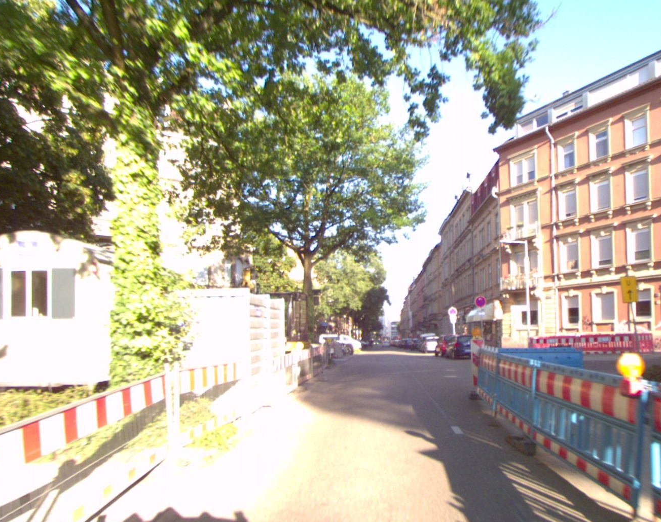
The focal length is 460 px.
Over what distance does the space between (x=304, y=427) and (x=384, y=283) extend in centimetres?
5504

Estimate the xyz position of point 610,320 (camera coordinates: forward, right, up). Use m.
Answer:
(25.93, 16.91, -3.52)

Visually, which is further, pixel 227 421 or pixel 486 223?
pixel 486 223

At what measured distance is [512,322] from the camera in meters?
32.1

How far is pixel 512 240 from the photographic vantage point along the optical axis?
32.1 metres

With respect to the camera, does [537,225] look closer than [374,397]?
No

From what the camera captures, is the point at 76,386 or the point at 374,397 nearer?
the point at 76,386

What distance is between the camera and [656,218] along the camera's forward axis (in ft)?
80.5

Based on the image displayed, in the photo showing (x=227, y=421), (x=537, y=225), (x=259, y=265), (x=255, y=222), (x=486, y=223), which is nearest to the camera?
(x=227, y=421)

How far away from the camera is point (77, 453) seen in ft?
11.6

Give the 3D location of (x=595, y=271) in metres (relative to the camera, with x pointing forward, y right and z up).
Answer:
(27.16, 16.44, -0.59)

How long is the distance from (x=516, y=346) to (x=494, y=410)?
26.9 meters

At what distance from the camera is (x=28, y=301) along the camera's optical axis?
9197 mm

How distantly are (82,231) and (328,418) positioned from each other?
12.2 metres

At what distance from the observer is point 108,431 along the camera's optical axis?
3962 mm

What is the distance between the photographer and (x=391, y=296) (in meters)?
60.4

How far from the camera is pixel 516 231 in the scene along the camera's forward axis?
33.0 meters

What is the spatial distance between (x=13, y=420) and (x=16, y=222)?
45.8 ft

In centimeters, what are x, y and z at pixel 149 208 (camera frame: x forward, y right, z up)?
(641, -229, 63)

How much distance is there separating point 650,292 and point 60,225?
28041mm

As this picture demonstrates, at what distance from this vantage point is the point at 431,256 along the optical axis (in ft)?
251

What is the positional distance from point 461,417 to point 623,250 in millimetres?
23751

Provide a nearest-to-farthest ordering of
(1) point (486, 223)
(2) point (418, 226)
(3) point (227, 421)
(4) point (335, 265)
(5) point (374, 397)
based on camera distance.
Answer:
(3) point (227, 421) < (5) point (374, 397) < (2) point (418, 226) < (1) point (486, 223) < (4) point (335, 265)
